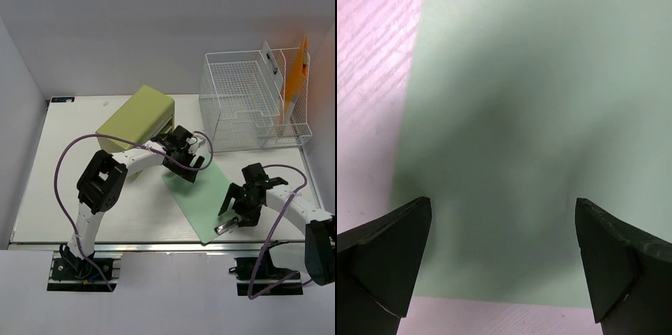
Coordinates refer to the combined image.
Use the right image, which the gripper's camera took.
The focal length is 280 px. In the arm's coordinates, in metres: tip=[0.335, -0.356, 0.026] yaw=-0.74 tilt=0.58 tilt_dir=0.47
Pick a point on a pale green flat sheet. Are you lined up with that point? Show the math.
Pale green flat sheet: at (573, 106)
Going straight down, the gripper lands at: (498, 195)
Offset right in the image ≈ 0.041 m
Offset up in the image ≈ 0.050 m
Image right, in the arm's axes = (cos(yaw), sin(yaw)) = (cos(-0.74), sin(-0.74)) = (0.738, -0.674)
Image up, in the arm's axes = (-sin(yaw), cos(yaw)) = (0.674, 0.738)
Move = offset right * image right + offset up * image up = 0.041 * (0.738, -0.674) + 0.050 * (0.674, 0.738) = (0.064, 0.009) m
New position = tip + move = (0.335, -0.356) + (0.064, 0.009) = (0.399, -0.347) m
Length of the move = sqrt(0.064^2 + 0.009^2) = 0.065 m
Lined up (within 0.02 m)? 0.065 >= 0.02, so no
